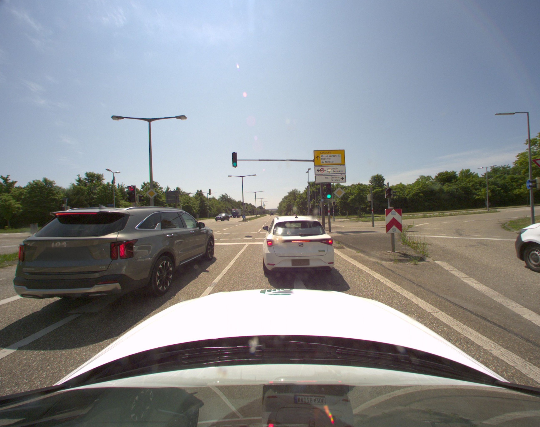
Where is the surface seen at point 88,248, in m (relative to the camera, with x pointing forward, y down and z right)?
(3.06, 0.54, -2.81)

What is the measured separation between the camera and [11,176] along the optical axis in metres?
44.4

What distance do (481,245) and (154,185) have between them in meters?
71.1

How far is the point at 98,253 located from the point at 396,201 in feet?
207

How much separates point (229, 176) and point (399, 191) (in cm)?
4529

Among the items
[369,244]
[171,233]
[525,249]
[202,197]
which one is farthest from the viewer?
[202,197]

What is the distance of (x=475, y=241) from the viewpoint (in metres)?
9.08

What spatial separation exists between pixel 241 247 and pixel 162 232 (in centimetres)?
514

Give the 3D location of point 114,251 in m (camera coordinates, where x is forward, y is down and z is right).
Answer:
(3.13, 0.60, -2.47)

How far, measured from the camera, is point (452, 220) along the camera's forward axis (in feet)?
75.1

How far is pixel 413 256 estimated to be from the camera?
5.86 m

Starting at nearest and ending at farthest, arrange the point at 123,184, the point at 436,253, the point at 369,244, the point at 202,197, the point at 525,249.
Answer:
the point at 525,249
the point at 436,253
the point at 369,244
the point at 123,184
the point at 202,197

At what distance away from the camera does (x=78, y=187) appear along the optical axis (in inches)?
1912

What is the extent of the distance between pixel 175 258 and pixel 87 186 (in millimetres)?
60938

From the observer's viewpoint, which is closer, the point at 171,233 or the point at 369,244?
the point at 171,233

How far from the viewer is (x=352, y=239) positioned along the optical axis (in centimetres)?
963

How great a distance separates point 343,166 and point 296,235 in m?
13.8

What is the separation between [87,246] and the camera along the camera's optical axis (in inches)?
119

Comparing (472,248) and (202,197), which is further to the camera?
(202,197)

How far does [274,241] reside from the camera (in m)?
4.51

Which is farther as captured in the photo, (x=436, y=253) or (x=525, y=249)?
(x=436, y=253)

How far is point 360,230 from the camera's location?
15116 millimetres

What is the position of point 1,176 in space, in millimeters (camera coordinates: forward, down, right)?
(42933, -7491, -57951)
